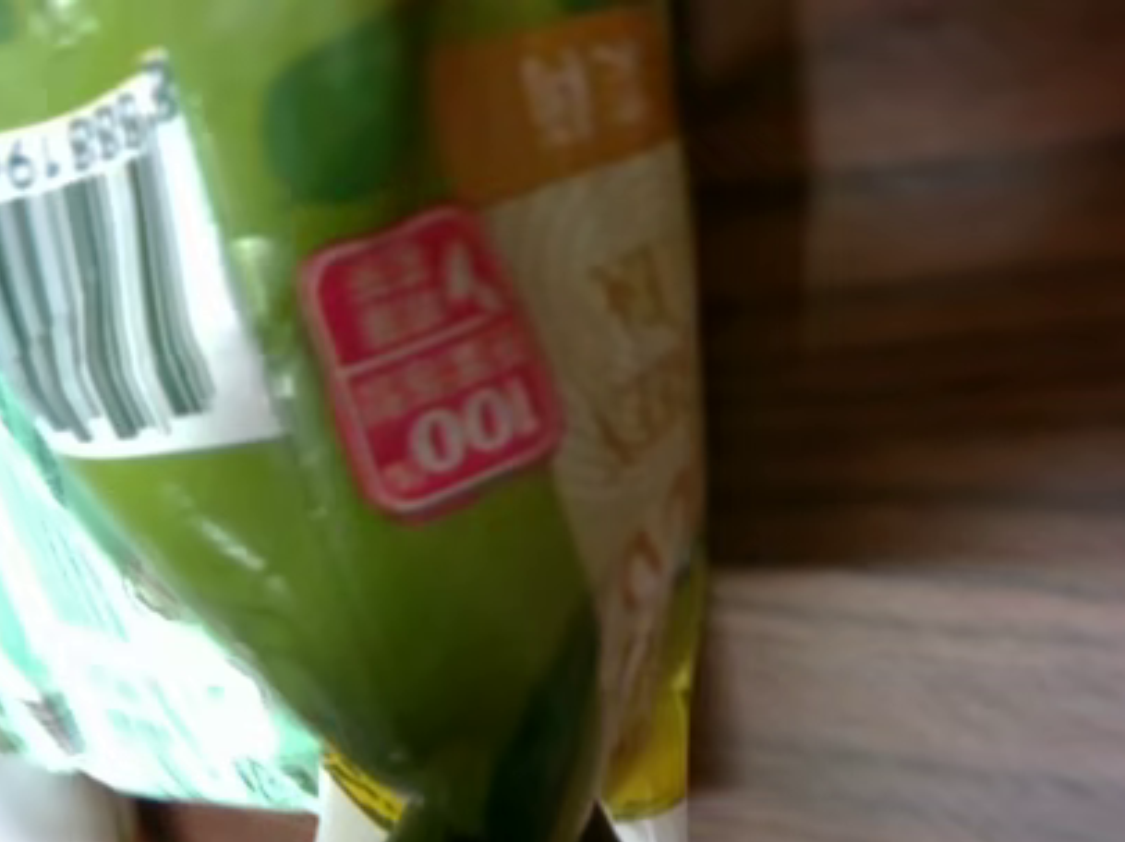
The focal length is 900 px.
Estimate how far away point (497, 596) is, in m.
0.070
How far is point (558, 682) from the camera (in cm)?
7.2
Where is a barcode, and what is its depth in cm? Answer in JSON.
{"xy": [78, 258], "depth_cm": 6.7}
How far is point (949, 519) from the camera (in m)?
0.091
